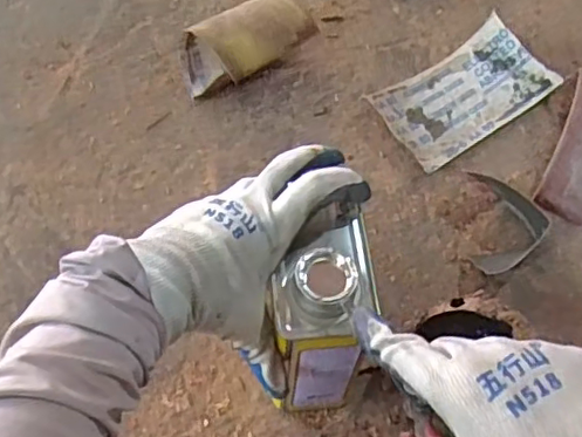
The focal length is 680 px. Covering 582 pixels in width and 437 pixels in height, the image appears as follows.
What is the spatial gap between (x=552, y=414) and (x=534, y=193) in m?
0.397

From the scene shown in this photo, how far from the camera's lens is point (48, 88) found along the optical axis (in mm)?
691

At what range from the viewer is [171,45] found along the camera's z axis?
727 millimetres

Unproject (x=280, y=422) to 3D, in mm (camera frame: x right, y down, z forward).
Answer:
(-9, 161, 541)

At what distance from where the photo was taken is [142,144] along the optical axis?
26.35 inches

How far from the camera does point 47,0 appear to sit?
74.9 cm

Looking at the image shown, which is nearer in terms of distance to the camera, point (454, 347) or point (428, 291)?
point (454, 347)

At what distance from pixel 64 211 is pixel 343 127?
28.7 centimetres

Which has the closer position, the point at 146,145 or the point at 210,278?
the point at 210,278

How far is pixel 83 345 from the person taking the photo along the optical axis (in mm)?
307

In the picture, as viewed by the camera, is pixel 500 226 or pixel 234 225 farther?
pixel 500 226

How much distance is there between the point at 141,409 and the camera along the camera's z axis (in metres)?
0.544

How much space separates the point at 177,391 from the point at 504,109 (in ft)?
1.414

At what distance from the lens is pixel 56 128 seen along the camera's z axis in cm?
66.9

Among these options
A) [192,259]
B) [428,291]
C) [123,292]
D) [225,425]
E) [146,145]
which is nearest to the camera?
[123,292]

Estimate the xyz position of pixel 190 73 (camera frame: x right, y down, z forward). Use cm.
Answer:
(-10.7, -15.4, 71.0)

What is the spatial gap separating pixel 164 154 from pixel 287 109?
0.135 meters

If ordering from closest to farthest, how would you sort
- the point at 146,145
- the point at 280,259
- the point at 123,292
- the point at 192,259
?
the point at 123,292 < the point at 192,259 < the point at 280,259 < the point at 146,145

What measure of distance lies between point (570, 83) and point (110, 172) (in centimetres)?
48.5

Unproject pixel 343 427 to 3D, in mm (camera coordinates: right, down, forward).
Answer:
(41, 165, 542)

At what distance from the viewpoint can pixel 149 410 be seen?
21.39 inches

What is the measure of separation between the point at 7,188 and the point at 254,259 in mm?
340

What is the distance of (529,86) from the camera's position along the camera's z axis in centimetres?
71.5
